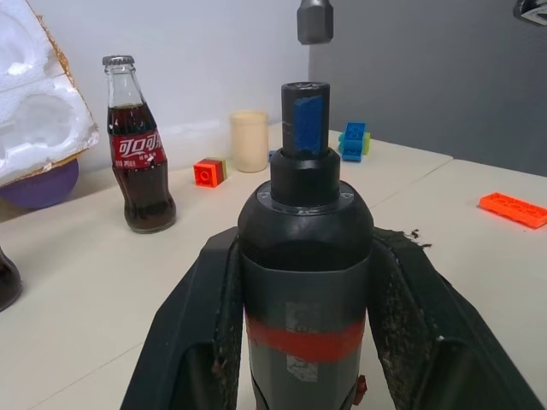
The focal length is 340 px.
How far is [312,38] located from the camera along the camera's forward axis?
7.4 cm

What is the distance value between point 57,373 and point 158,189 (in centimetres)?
20.4

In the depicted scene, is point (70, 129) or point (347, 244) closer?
point (347, 244)

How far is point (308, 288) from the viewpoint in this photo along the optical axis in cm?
7.5

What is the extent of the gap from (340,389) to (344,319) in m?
0.025

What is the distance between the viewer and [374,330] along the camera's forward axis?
0.084 metres

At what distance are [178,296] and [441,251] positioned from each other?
1.028 ft

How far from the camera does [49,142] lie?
413 millimetres

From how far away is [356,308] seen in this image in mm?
82

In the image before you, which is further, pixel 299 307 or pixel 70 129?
pixel 70 129

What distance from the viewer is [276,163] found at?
0.077m

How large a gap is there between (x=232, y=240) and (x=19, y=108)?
0.430 metres

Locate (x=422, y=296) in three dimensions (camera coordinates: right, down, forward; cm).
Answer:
(2.8, 1.7, 6.3)

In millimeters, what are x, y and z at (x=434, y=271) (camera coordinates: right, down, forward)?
(33, 13, 69)

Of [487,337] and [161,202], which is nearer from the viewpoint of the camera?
[487,337]

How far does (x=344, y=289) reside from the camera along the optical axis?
0.252 ft

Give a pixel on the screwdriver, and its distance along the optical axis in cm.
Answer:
[305,282], 7.5 cm

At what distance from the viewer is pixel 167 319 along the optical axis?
0.064 metres
